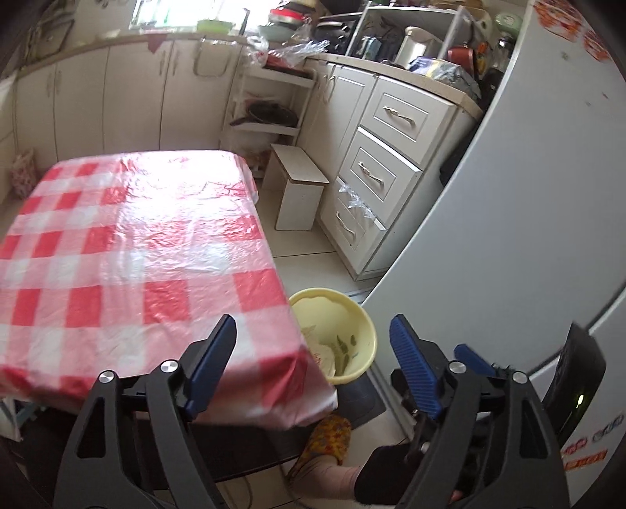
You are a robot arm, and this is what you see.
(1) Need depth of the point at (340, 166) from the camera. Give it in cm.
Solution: 90.4 cm
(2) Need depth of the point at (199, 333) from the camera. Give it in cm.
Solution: 21.1 cm
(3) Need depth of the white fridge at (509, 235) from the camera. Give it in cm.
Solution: 30.5 cm
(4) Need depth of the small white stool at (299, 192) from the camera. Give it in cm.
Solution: 94.8 cm
